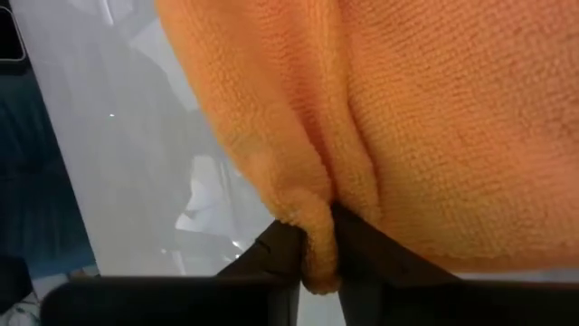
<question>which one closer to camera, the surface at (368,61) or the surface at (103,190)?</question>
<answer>The surface at (368,61).</answer>
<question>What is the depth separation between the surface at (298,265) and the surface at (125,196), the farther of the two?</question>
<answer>Just about 0.107 meters.</answer>
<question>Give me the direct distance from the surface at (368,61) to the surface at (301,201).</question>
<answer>Just about 0.049 meters.</answer>
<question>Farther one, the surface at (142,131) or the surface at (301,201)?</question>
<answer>The surface at (142,131) is deeper.</answer>
